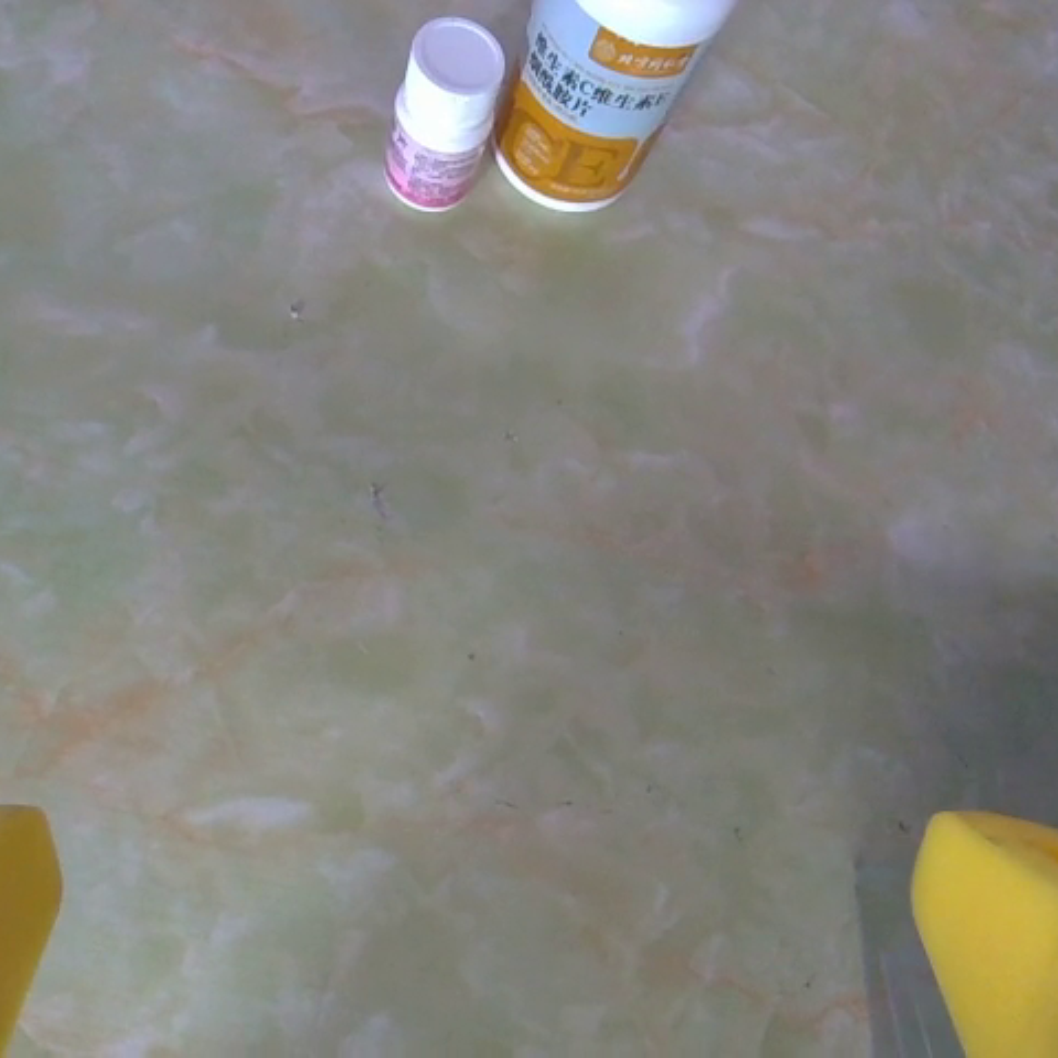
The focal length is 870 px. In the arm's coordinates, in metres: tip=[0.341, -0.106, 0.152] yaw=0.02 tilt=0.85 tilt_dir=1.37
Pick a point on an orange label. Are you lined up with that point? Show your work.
Orange label: at (638, 60)
Spot straight below the gripper: (357, 802)
Offset right in the image ≈ 0.055 m
Offset up in the image ≈ 0.183 m
Image right, in the arm's axes = (cos(yaw), sin(yaw)) = (cos(0.02), sin(0.02)) = (1.000, 0.020)
Image up, in the arm's axes = (-sin(yaw), cos(yaw)) = (-0.020, 1.000)
Move = offset right * image right + offset up * image up = 0.055 * (1.000, 0.020) + 0.183 * (-0.020, 1.000) = (0.051, 0.184) m
Goal = tip + move = (0.341, -0.106) + (0.051, 0.184) = (0.392, 0.078) m
Length of the move = sqrt(0.051^2 + 0.184^2) = 0.191 m
Lined up (within 0.02 m)? 0.191 >= 0.02, so no
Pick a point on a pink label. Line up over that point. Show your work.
Pink label: at (426, 177)
Spot straight below the gripper: (357, 802)
Offset right in the image ≈ 0.009 m
Offset up in the image ≈ 0.179 m
Image right, in the arm's axes = (cos(yaw), sin(yaw)) = (cos(0.02), sin(0.02)) = (1.000, 0.020)
Image up, in the arm's axes = (-sin(yaw), cos(yaw)) = (-0.020, 1.000)
Move = offset right * image right + offset up * image up = 0.009 * (1.000, 0.020) + 0.179 * (-0.020, 1.000) = (0.005, 0.179) m
Goal = tip + move = (0.341, -0.106) + (0.005, 0.179) = (0.346, 0.073) m
Length of the move = sqrt(0.005^2 + 0.179^2) = 0.179 m
Already lined up (within 0.02 m)? 0.179 >= 0.02, so no
